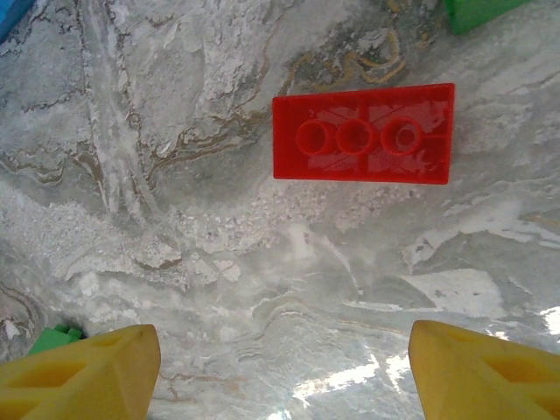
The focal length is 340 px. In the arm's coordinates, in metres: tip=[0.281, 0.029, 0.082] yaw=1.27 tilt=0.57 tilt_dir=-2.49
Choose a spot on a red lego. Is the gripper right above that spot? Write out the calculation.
Red lego: at (381, 135)
Where the gripper would land: (354, 271)
Gap right in the image ≈ 0.017 m
Gap up in the image ≈ 0.058 m
Image right, in the arm's axes = (cos(yaw), sin(yaw)) = (cos(1.27), sin(1.27)) = (0.296, 0.955)
Image up, in the arm's axes = (-sin(yaw), cos(yaw)) = (-0.955, 0.296)
Move = gap right · image right + gap up · image up = 0.017 · (0.296, 0.955) + 0.058 · (-0.955, 0.296) = (-0.050, 0.033) m
New position = tip + move = (0.281, 0.029) + (-0.050, 0.033) = (0.231, 0.062) m
Distance to move = √((-0.050)² + 0.033²) = 0.060 m
Lined up (within 0.02 m)? 0.060 ≥ 0.02, so no
